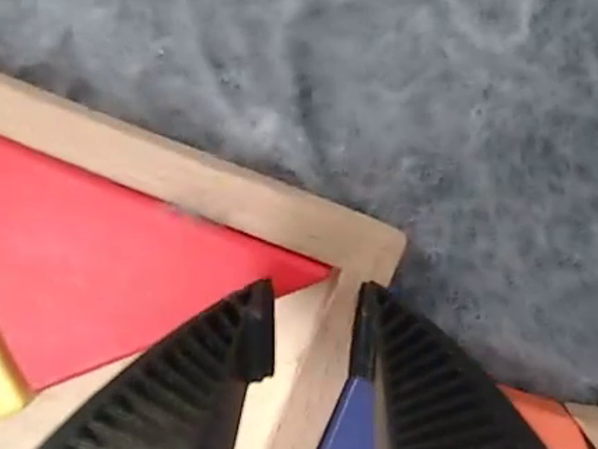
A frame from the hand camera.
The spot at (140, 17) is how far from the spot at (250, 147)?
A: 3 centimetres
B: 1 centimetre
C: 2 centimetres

A

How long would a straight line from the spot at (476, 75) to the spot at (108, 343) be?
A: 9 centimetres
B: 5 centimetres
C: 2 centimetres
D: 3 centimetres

A

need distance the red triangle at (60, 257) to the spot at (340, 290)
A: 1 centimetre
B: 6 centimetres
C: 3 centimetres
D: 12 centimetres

B

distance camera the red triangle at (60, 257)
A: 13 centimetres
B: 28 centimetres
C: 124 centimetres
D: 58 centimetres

A

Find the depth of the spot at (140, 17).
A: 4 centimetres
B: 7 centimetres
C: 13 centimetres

C

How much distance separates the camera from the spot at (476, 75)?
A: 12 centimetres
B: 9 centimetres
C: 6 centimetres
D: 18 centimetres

A

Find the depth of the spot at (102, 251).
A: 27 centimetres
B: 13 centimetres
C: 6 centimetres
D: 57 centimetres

B

